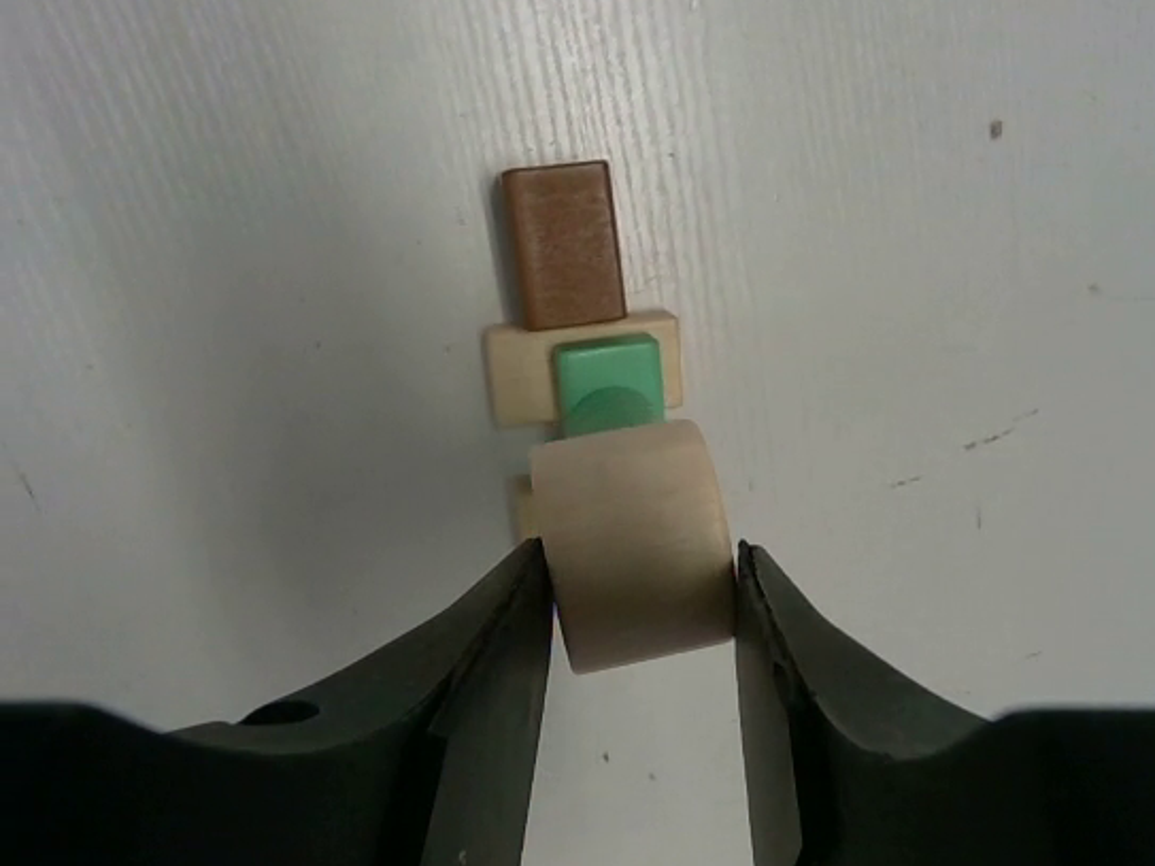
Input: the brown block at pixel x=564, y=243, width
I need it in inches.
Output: around 1.2 inches
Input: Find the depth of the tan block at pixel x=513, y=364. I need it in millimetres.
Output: around 253 millimetres
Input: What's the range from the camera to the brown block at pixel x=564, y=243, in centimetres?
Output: around 23.3 centimetres
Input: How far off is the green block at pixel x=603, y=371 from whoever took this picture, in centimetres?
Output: around 24.6 centimetres
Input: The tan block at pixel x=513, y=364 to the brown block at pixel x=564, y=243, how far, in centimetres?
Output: around 4.1 centimetres
